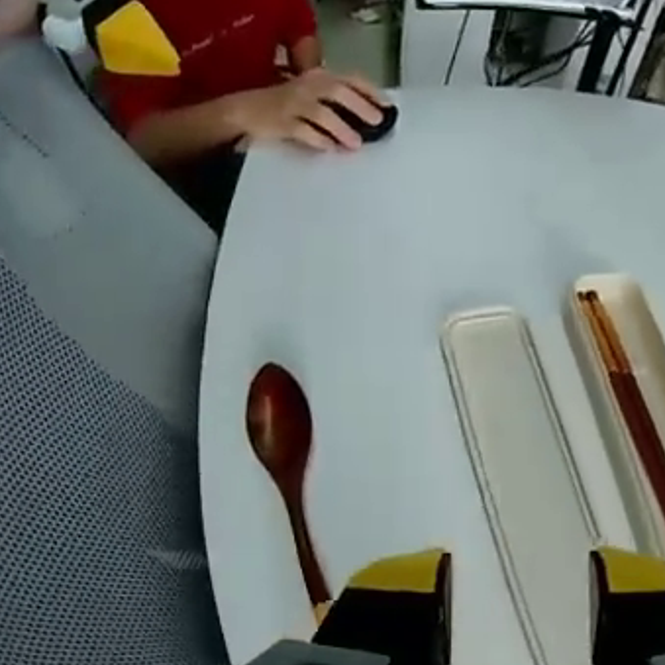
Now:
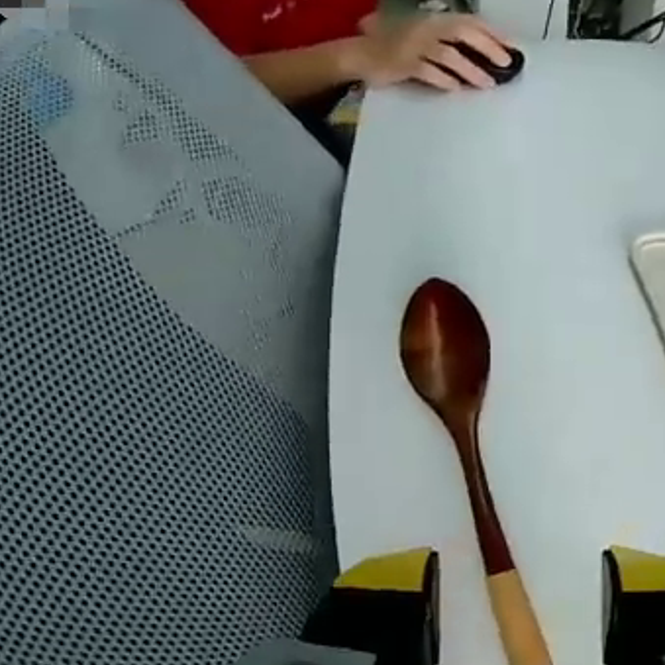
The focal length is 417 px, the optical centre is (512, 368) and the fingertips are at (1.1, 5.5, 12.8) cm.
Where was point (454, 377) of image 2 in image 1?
[282, 447]
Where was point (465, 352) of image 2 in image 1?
[291, 427]
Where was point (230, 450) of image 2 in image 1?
[113, 468]
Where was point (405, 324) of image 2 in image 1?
[249, 401]
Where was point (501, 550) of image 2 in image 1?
[318, 583]
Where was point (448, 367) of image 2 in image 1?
[277, 439]
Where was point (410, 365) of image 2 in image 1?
[252, 434]
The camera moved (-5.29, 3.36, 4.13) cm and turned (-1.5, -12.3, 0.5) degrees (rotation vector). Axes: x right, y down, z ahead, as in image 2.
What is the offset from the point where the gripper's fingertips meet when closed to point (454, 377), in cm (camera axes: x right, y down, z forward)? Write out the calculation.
In image 1: (282, 447)
Lens distortion: too large to triangulate
Depth ≈ 17.7 cm
Right of the camera = (x - centre x) · depth / focal length = (454 - 512) · 17.7 / 417 = -2.5 cm
Down from the camera = (y - centre y) · depth / focal length = (377 - 368) · 17.7 / 417 = 0.4 cm
From the fingertips = (right, down, depth) - fingertips = (-2.5, 0.4, 17.7) - (1.1, 5.5, 12.8) = (-3.6, -5.1, 4.9) cm
Would the fingertips close on that exact spot? no
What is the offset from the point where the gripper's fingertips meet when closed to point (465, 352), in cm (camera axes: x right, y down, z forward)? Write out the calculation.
In image 1: (291, 427)
Lens distortion: too large to triangulate
Depth ≈ 18.1 cm
Right of the camera = (x - centre x) · depth / focal length = (465 - 512) · 18.1 / 417 = -2.0 cm
Down from the camera = (y - centre y) · depth / focal length = (352 - 368) · 18.1 / 417 = -0.7 cm
From the fingertips = (right, down, depth) - fingertips = (-2.0, -0.7, 18.1) - (1.1, 5.5, 12.8) = (-3.1, -6.2, 5.3) cm
Would the fingertips close on that exact spot? no
